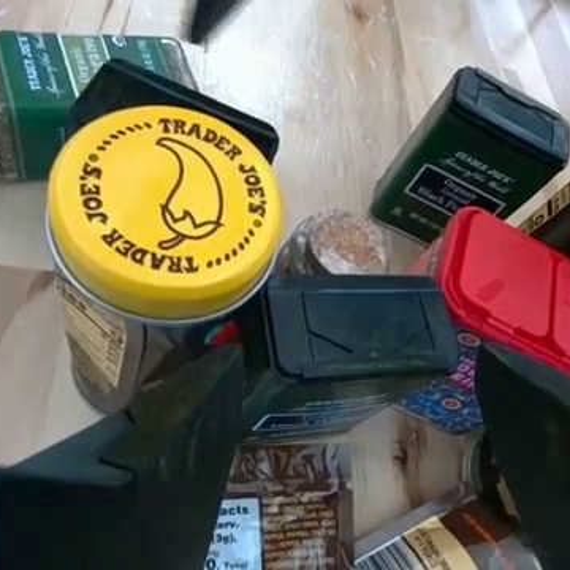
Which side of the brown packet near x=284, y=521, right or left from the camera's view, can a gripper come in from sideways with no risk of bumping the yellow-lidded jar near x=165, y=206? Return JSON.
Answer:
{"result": "right"}
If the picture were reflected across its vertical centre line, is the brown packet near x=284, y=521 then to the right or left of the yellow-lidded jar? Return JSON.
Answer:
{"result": "left"}
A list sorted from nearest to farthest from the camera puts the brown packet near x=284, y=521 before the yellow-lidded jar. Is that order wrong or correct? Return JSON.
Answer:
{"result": "wrong"}
